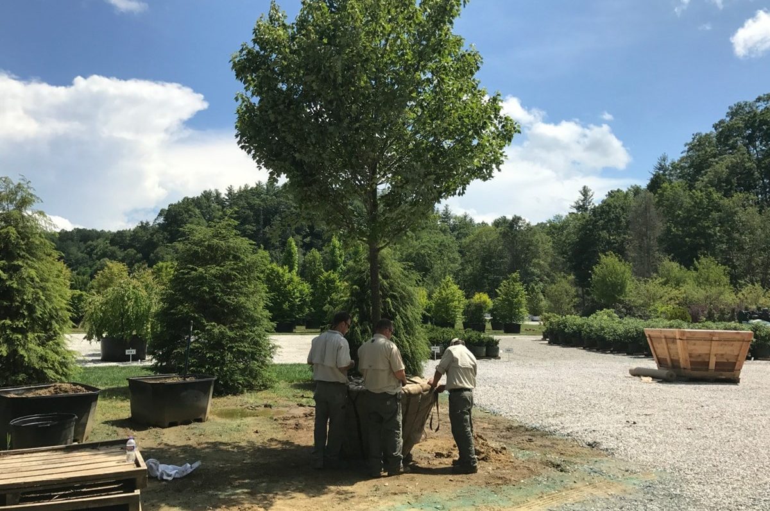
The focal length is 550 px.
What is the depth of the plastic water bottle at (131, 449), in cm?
438.5
